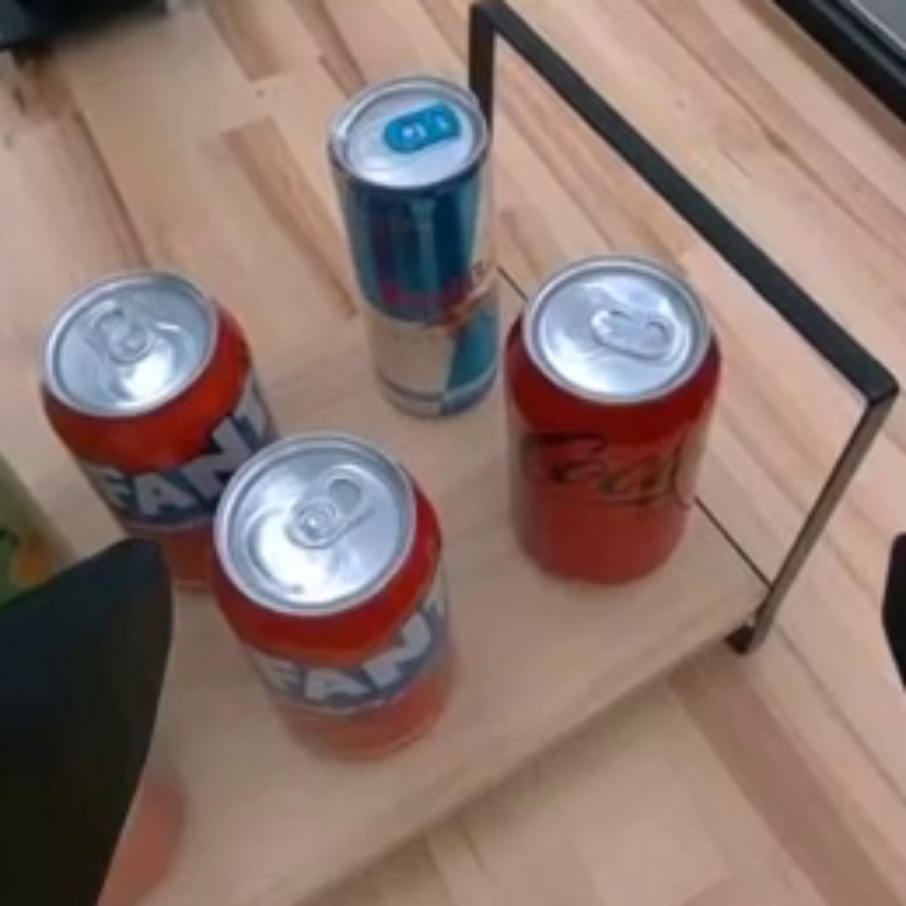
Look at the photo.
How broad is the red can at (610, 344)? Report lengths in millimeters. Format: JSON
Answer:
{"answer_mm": 58}
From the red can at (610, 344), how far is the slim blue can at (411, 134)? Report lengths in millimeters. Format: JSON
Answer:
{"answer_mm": 99}
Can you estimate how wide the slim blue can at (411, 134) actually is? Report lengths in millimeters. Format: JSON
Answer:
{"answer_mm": 47}
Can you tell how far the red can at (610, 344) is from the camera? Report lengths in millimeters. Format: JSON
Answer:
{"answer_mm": 333}
